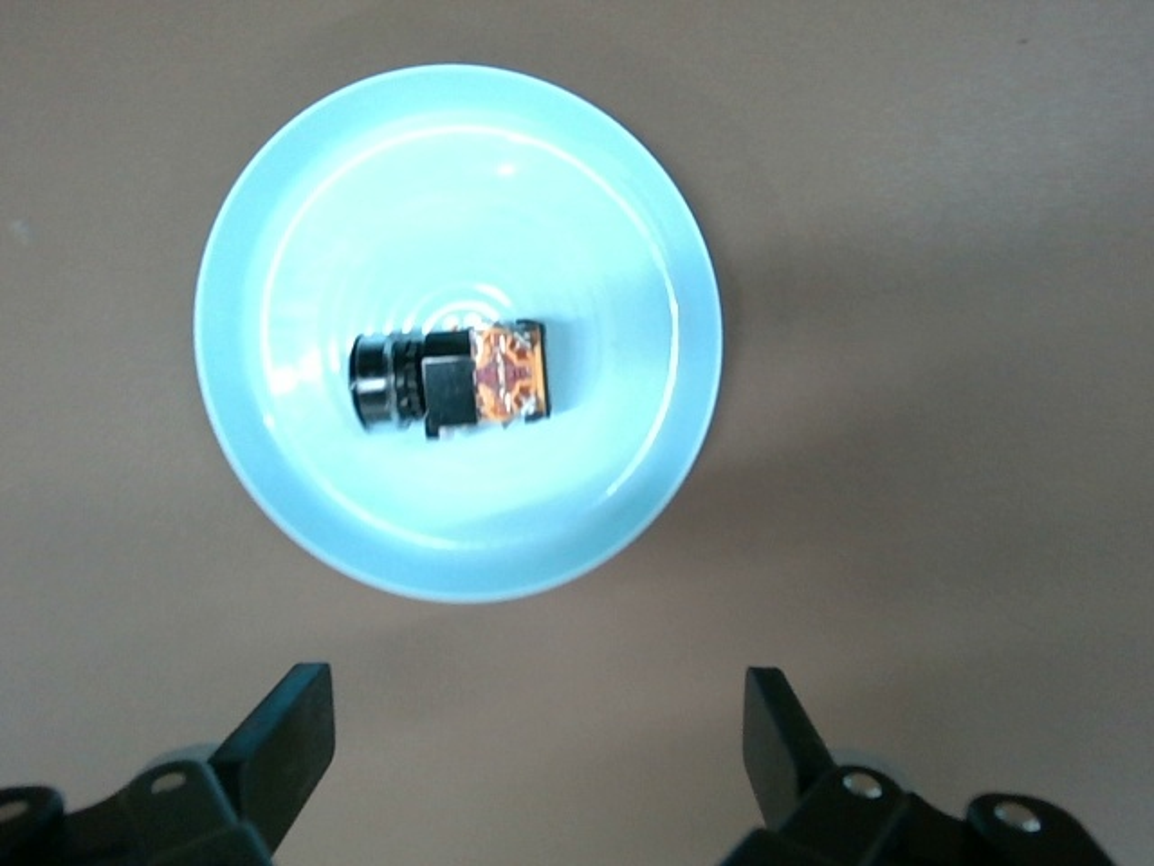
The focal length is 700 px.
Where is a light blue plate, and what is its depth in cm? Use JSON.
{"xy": [435, 197], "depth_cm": 25.0}
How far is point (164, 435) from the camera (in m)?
0.272
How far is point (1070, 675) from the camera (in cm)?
27.8
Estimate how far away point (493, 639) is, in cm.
28.2
